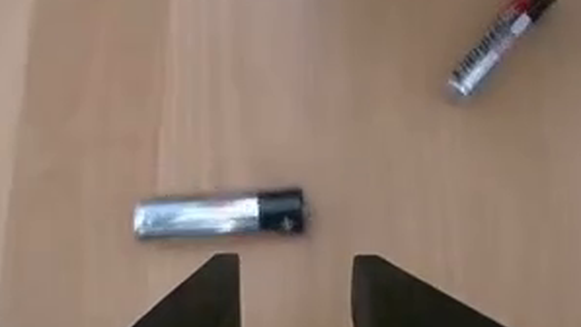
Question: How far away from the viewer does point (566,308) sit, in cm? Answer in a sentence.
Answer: Along the camera's viewing axis, point (566,308) is 17.7 cm out.

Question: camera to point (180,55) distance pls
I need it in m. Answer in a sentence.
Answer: Point (180,55) is at a depth of 0.204 m.

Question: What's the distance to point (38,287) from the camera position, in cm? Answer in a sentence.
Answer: From where the picture was taken, point (38,287) is about 19.0 cm away.

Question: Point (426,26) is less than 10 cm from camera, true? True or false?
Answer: false

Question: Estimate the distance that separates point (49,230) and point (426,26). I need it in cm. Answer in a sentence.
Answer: The estimated distance from point (426,26) to point (49,230) is 13.4 cm.

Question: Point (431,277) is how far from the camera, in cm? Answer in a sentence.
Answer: Point (431,277) lies at roughly 18.2 cm from the camera.

